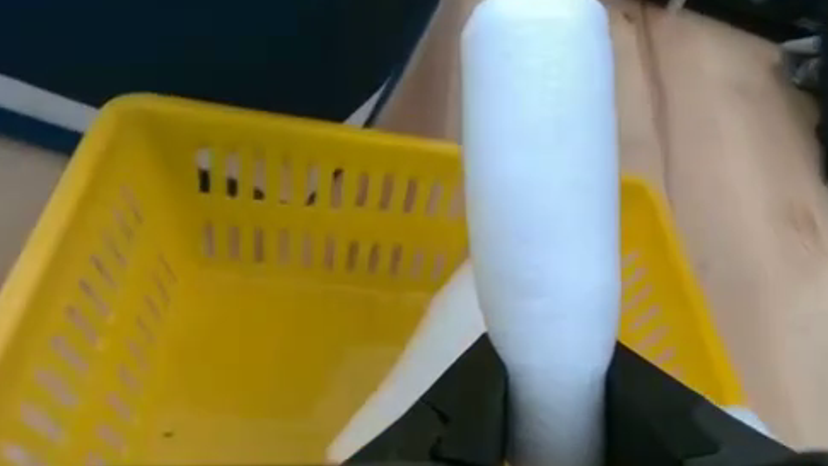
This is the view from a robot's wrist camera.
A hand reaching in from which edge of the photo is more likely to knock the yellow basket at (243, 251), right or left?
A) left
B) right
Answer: A
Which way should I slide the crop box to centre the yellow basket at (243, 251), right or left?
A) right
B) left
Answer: B
